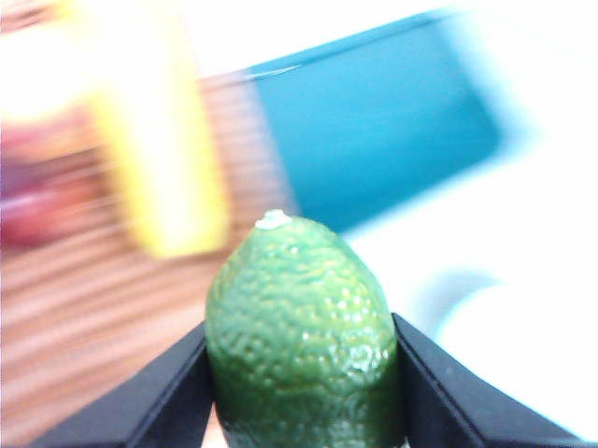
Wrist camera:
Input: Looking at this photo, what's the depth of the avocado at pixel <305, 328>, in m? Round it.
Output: 0.09 metres
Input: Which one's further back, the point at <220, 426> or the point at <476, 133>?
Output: the point at <476, 133>
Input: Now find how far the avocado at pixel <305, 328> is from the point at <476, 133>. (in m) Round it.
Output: 0.34 metres
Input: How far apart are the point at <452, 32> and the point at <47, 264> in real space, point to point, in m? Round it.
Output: 0.38 metres
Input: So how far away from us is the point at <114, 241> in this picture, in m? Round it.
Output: 0.28 metres
